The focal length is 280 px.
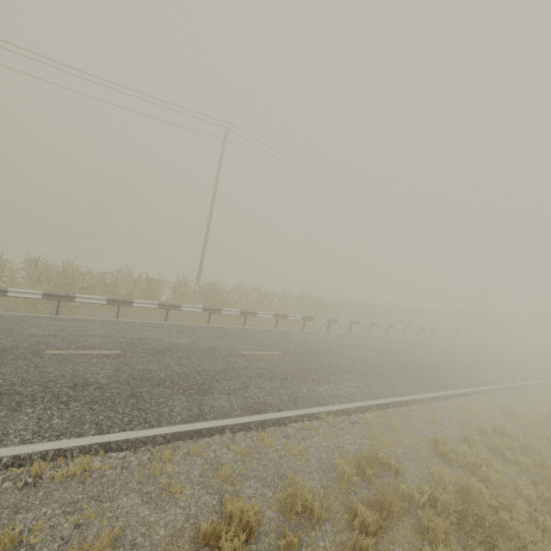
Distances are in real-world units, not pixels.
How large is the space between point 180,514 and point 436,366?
14505mm

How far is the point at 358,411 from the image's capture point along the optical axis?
8.37 meters

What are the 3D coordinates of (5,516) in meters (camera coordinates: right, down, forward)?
(-3.57, 3.19, 3.64)

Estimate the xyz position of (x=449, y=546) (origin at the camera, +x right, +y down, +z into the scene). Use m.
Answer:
(2.90, 4.51, 4.59)

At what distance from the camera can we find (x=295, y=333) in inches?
598

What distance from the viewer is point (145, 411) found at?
6.04m

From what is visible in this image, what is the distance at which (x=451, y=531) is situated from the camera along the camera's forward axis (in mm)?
4801

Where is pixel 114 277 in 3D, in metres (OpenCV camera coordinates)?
(-8.78, 0.12, 15.06)

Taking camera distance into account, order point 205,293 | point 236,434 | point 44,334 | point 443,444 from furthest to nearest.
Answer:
point 205,293 > point 44,334 > point 443,444 > point 236,434

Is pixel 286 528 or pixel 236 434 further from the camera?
pixel 236 434

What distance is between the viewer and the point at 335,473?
205 inches

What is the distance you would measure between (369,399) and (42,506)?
8293 millimetres

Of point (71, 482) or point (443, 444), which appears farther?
point (443, 444)

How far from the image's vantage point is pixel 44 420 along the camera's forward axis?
515 cm

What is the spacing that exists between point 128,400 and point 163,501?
2.57 meters

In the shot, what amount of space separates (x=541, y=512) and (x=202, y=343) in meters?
9.75

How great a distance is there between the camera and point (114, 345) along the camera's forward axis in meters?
8.69

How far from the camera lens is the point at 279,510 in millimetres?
4590

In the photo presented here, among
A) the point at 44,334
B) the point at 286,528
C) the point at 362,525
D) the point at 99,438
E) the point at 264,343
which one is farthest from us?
the point at 264,343

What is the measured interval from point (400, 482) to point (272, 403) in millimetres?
3339
